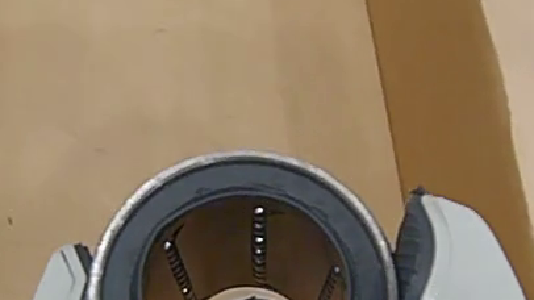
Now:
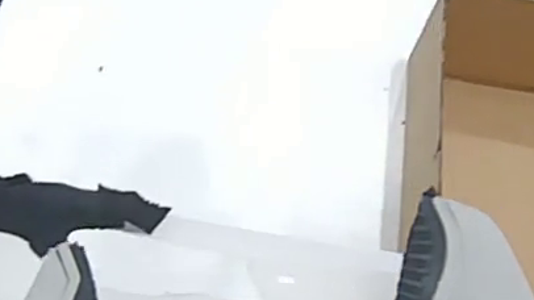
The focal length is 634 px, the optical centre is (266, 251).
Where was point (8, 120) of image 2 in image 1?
out of view
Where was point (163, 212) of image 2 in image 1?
out of view
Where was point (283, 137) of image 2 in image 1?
out of view
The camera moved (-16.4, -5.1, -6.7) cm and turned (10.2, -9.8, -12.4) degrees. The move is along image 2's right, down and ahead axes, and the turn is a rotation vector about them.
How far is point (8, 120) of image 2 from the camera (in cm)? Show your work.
Same point in image 1: out of view, so can't triangulate
Depth: about 34.1 cm
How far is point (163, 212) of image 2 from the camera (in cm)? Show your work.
Same point in image 1: out of view, so can't triangulate
Depth: about 21.1 cm
